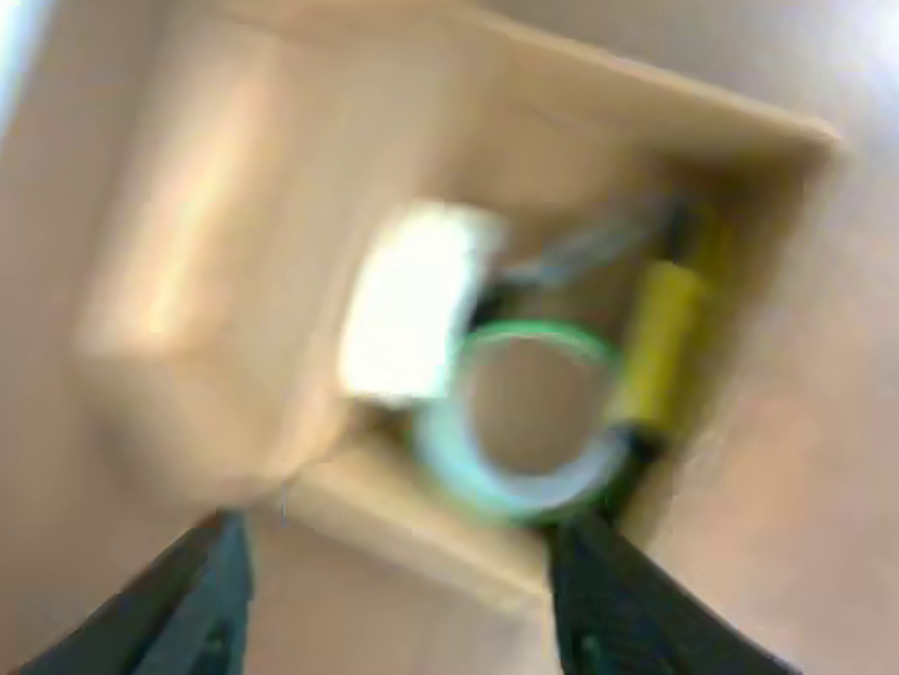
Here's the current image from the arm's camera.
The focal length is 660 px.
Does the box located at (272,247) come before or after the image centre in a left-to-right scan?
Answer:
before
To tow the box located at (272,247) closer to the centre of the photo, which side of it should the rope be tied to, left or right?
Answer:
right
